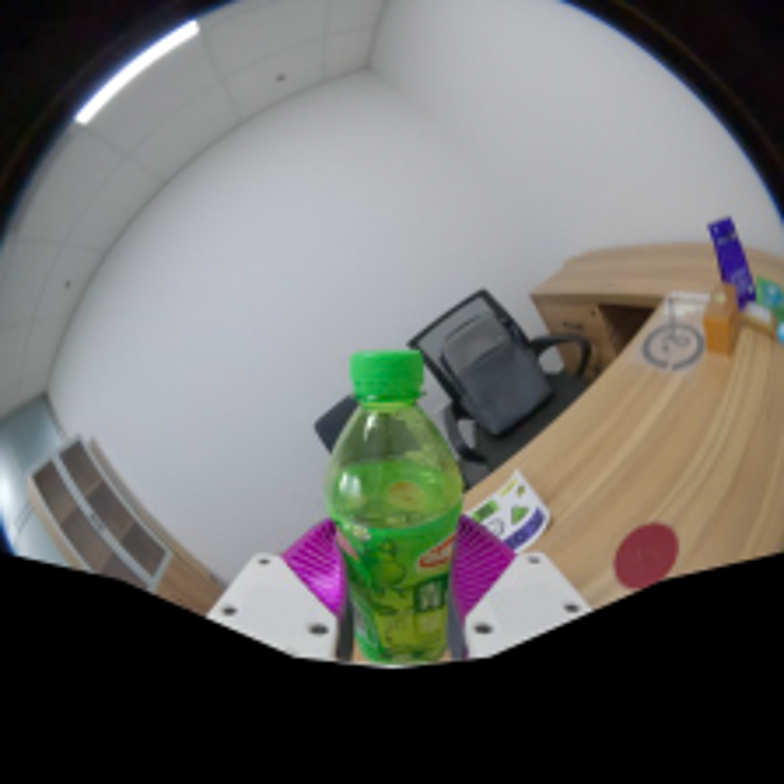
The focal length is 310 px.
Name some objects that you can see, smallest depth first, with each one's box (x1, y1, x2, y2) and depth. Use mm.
- white printed paper: [466, 469, 550, 553], 414 mm
- wooden cabinet: [532, 294, 651, 378], 839 mm
- black office chair: [410, 290, 592, 486], 1062 mm

